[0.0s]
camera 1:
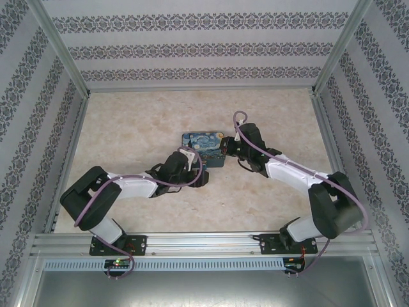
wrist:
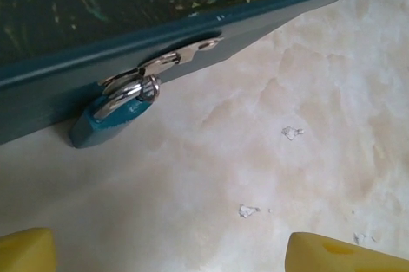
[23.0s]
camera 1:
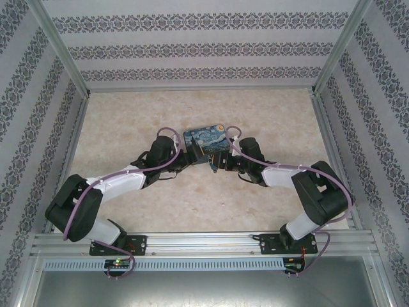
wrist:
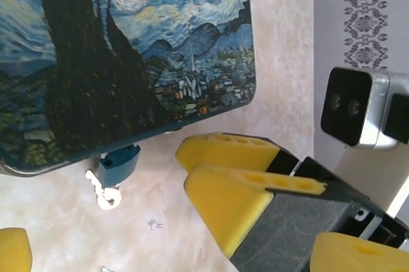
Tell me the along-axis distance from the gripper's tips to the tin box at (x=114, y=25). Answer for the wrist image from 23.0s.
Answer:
5.7 centimeters
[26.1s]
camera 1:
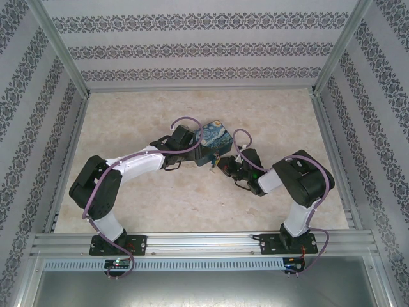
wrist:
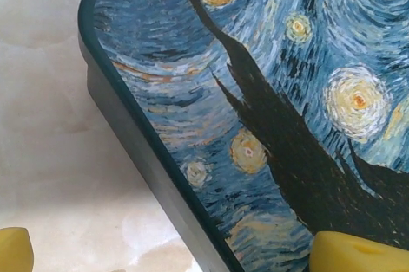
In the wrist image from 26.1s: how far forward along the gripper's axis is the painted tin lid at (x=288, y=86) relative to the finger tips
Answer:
2.3 centimeters
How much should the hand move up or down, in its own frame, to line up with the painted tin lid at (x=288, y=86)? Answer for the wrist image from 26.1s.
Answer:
3.9 centimeters up
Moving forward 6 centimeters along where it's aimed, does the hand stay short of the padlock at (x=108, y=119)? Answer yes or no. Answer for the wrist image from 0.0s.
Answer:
no
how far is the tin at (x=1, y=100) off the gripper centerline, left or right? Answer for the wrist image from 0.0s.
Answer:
2.5 centimeters left
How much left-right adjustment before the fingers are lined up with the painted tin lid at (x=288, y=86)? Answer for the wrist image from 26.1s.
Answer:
3.3 centimeters right
